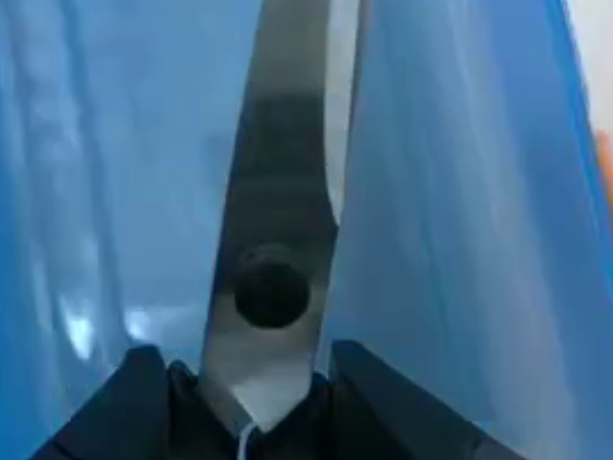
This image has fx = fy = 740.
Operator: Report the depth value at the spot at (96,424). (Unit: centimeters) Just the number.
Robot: 7.6
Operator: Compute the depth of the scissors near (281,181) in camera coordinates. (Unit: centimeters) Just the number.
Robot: 8.8
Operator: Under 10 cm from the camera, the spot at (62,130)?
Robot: no
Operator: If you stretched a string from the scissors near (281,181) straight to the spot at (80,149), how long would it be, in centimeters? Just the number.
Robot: 12.2
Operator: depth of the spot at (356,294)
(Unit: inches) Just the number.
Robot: 7.9
